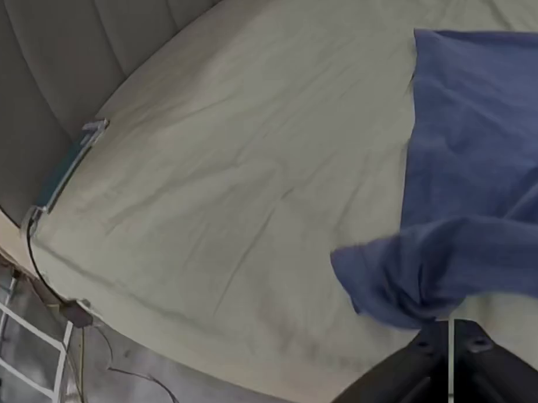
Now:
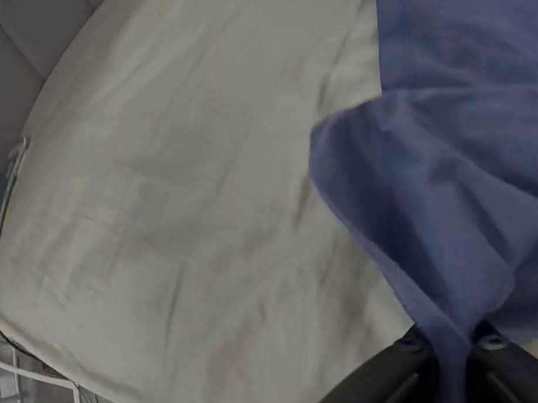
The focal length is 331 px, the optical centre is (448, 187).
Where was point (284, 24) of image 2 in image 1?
[346, 98]
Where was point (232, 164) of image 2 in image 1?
[300, 185]
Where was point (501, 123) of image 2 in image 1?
[475, 187]
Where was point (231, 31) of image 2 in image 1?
[306, 94]
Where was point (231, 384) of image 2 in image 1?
[270, 316]
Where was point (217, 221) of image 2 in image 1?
[285, 217]
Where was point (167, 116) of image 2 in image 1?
[252, 143]
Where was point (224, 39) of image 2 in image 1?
[300, 99]
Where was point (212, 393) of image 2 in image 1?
[253, 321]
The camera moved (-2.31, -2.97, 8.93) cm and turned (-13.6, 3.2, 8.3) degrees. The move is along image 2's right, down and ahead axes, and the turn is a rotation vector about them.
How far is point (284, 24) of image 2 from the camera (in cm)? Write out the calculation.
Same point in image 1: (346, 98)
Lens distortion: too large to triangulate
Estimated depth ≈ 20.3 cm
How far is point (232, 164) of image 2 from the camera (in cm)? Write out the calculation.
Same point in image 1: (300, 185)
Lens distortion: too large to triangulate
Estimated depth ≈ 15.2 cm
